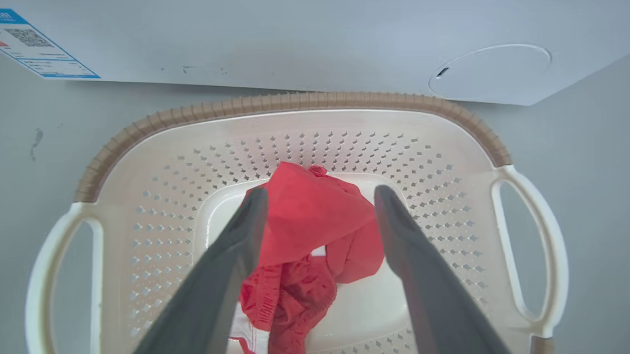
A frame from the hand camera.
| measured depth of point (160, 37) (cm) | 24.7 |
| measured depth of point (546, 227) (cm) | 17.0 |
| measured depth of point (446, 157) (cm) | 23.5 |
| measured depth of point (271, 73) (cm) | 29.5 |
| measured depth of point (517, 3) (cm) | 18.0 |
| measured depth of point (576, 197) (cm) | 34.0 |
